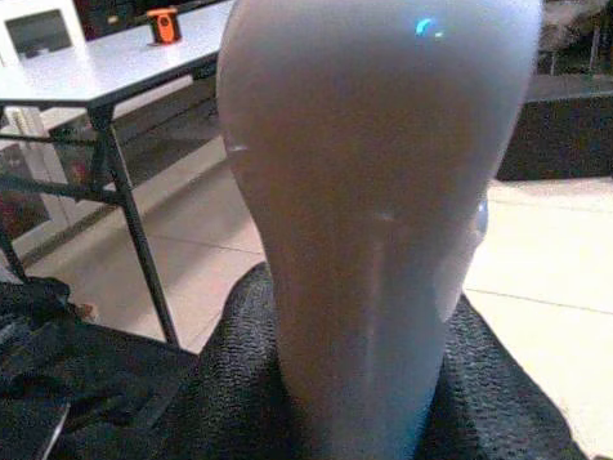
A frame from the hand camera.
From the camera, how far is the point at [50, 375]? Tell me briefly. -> 0.895 m from the camera.
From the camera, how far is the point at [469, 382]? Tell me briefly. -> 0.064 m from the camera.
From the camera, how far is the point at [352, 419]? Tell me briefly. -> 0.061 m from the camera.
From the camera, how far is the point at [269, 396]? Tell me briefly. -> 0.063 m from the camera.
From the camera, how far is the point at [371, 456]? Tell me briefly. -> 0.063 m from the camera.
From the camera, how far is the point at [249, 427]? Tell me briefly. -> 0.059 m from the camera.
